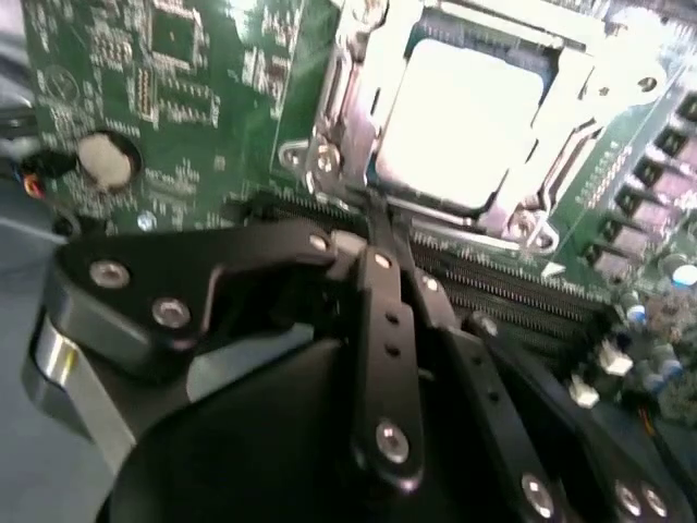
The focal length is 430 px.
Prompt: Exceeds 7 cm in width: the cpu at <463, 121>?
1. Yes
2. No
Response: 2. No

Prompt: Which is farther from the spot the photo was taken from, the round coin cell battery at <107, 160> or the cpu at <463, 121>?
1. the round coin cell battery
2. the cpu
Response: 1. the round coin cell battery

Prompt: how far is it the round coin cell battery at <107, 160> to the green motherboard at <196, 98>
1. 8.6 cm
2. 4.2 cm
Response: 2. 4.2 cm

